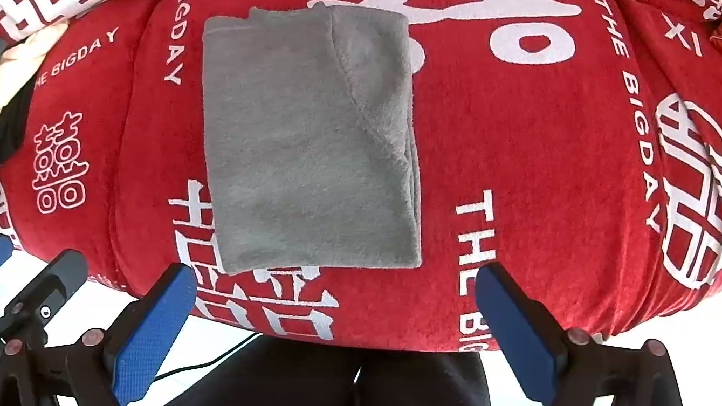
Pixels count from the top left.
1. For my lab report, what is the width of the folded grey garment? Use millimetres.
Approximately 208 mm.
